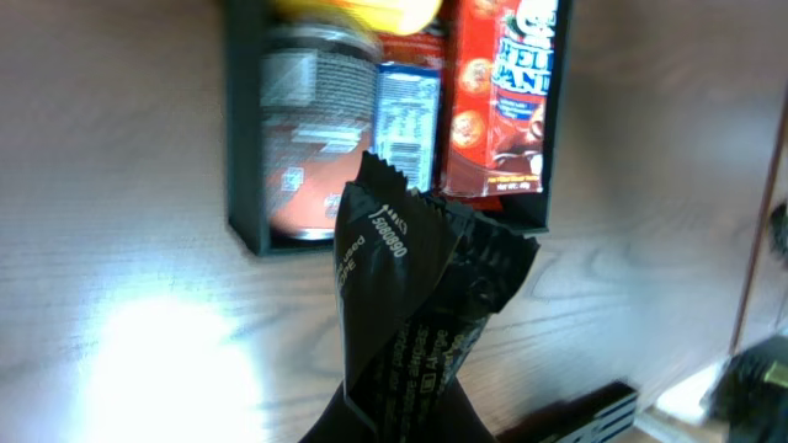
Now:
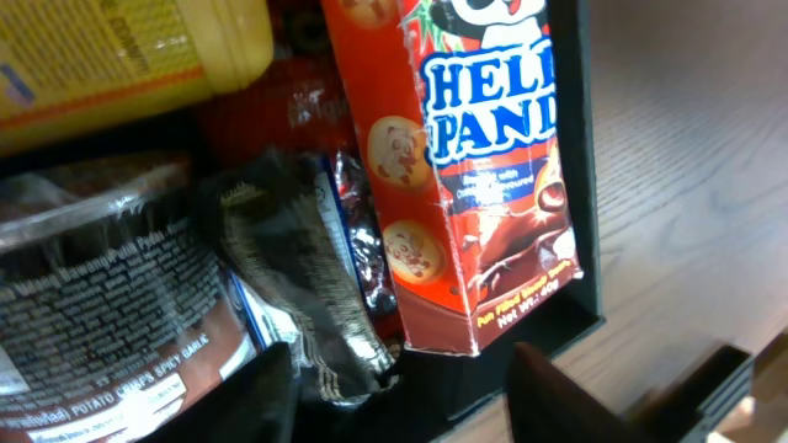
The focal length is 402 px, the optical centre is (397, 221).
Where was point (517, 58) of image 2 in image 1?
[537, 53]
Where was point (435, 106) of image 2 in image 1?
[500, 58]
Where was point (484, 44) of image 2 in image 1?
[525, 42]
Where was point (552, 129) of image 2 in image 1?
[544, 92]
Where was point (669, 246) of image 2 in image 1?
[592, 269]
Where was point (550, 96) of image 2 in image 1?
[547, 76]
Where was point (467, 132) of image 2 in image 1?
[508, 77]
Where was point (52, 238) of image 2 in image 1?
[344, 48]
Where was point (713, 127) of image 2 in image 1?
[633, 196]
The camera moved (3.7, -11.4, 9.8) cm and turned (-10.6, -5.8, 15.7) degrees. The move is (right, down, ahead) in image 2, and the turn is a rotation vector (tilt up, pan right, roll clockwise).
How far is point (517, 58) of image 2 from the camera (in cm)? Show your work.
Match in image 1: (537, 53)
Lens distortion: small
With the camera's turn undone = (537, 53) rotated by (10.6, 5.8, -15.7) degrees = (533, -95)
Shift in y = -95 − 58 = -153 px
Pixels from centre = -95 − 221 = -316 px
Depth = (focal length × move down − pixels from centre × move ahead) / shift = (402 × (-11.4) − (-316) × 9.8) / (-153) = (-4582.8 − (-3096.8)) / (-153) = -1486 / (-153) = 9.7 cm
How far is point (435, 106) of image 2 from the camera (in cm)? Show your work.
Match in image 1: (500, 58)
Lens distortion: small
With the camera's turn undone = (500, 58) rotated by (10.6, 5.8, -15.7) degrees = (492, -74)
Shift in y = -74 − 106 = -180 px
Pixels from centre = -74 − 221 = -295 px
Depth = (focal length × move down − pixels from centre × move ahead) / shift = (402 × (-11.4) − (-295) × 9.8) / (-180) = (-4582.8 − (-2891)) / (-180) = -1691.8 / (-180) = 9.4 cm
